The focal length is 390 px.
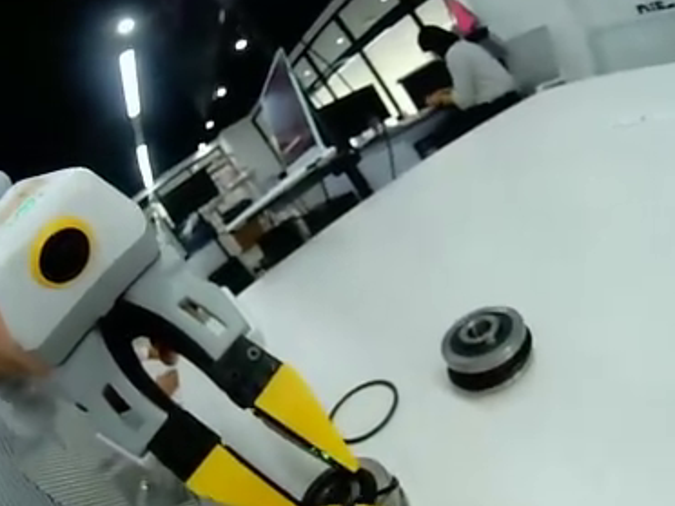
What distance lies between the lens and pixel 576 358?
13.9 cm

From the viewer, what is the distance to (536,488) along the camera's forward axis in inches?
3.89

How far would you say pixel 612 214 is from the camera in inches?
8.55

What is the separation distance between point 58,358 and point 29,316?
0.091ft

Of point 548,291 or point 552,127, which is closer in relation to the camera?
point 548,291

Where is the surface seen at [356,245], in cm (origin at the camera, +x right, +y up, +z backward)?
(2.3, 0.9, -47.5)

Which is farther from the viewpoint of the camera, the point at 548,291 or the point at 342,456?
the point at 548,291

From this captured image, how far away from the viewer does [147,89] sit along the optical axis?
300.9 cm

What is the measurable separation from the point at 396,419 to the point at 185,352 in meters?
0.10

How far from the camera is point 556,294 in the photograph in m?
0.18

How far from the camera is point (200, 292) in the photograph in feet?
0.52

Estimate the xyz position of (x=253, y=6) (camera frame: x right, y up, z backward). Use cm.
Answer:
(-74.2, 223.0, -285.0)

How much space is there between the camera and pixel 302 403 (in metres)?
0.14

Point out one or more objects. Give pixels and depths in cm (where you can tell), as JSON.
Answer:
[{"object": "thin black rubber ring", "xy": [363, 399]}, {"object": "small metal wheel", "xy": [372, 486], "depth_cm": 11.9}]

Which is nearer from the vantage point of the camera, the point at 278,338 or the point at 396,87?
the point at 278,338

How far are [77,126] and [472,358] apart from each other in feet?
12.03

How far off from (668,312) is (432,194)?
1.277ft

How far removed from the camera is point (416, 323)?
0.24m
